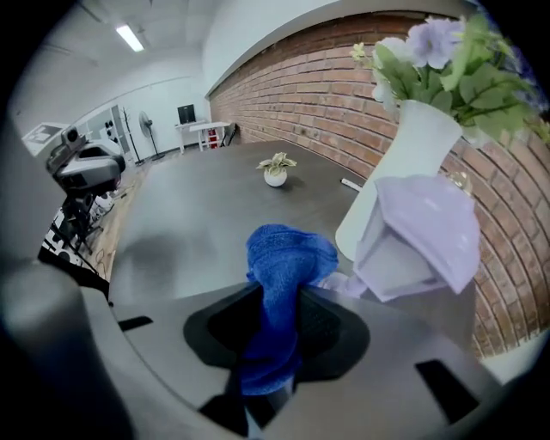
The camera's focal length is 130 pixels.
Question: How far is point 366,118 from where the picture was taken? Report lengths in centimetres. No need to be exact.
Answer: 35

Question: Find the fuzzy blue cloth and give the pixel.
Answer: 288,266

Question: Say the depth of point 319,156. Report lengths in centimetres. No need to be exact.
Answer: 59

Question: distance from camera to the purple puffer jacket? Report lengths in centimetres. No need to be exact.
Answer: Not found

